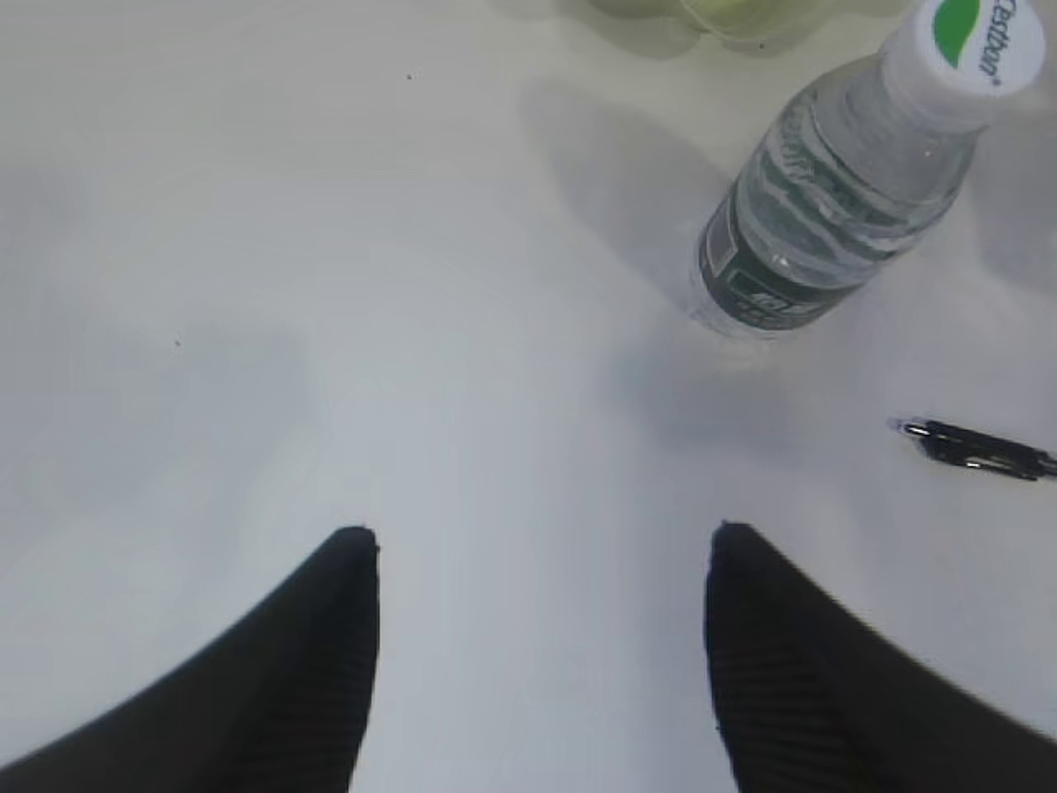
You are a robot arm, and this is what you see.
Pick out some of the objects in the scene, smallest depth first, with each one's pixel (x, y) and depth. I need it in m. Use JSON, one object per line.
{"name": "clear plastic water bottle", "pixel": [867, 159], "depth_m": 0.222}
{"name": "black pen", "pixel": [957, 446], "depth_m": 0.342}

